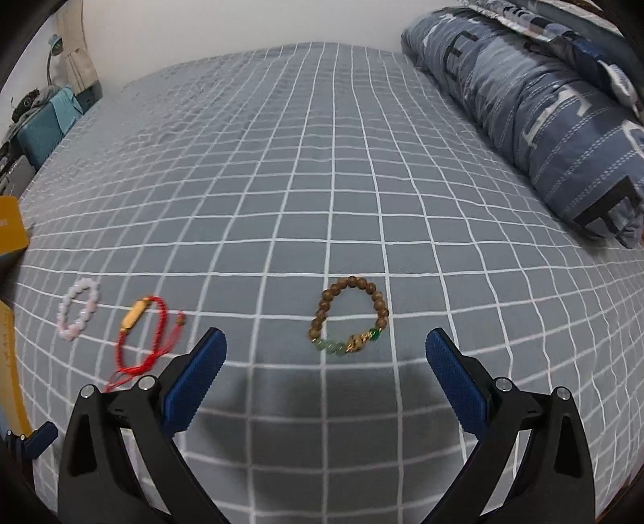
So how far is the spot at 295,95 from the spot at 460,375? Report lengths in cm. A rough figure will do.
Somewhere around 58 cm.

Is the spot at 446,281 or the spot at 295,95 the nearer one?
the spot at 446,281

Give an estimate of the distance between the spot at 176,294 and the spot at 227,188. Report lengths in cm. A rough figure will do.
Looks like 14 cm.

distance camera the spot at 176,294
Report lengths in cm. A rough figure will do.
The camera is 18 cm from the spot at 176,294.

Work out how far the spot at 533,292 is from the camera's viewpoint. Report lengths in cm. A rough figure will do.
18 cm from the camera.

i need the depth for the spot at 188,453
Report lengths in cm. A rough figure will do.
Close to 11 cm.

